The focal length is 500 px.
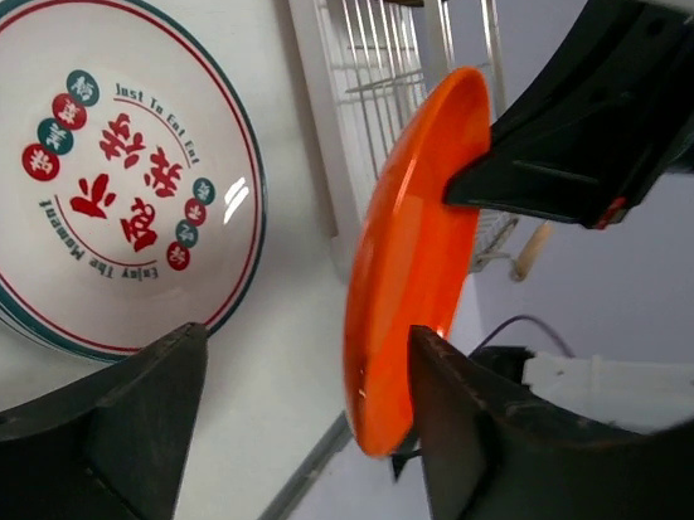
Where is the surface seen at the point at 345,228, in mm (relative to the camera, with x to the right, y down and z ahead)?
(-2, -30, 474)

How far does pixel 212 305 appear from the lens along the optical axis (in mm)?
312

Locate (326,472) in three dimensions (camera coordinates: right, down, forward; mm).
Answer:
(-19, 206, 468)

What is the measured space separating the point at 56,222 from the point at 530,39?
0.674 m

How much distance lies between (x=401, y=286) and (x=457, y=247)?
51 mm

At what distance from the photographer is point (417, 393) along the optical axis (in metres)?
0.131

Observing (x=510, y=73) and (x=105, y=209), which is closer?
(x=105, y=209)

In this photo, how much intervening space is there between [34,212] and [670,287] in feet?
2.701

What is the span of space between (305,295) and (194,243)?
0.522ft

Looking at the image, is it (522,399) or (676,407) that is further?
(676,407)

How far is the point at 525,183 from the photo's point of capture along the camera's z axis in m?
0.250

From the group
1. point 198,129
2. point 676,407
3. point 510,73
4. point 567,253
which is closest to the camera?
point 198,129

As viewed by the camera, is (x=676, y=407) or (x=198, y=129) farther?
(x=676, y=407)

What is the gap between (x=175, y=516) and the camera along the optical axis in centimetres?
32.0

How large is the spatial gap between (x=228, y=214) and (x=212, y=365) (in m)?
0.111

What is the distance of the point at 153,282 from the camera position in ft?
0.941

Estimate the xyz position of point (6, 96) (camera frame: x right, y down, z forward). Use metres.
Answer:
(-0.154, -0.074, 0.217)

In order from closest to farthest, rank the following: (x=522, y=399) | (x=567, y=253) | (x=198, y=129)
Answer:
(x=522, y=399) < (x=198, y=129) < (x=567, y=253)

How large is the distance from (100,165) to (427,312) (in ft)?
0.634

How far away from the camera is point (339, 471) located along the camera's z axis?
0.488m

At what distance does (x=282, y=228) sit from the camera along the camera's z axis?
1.420ft

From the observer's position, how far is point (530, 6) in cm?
68.8

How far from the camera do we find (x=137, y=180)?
0.283m
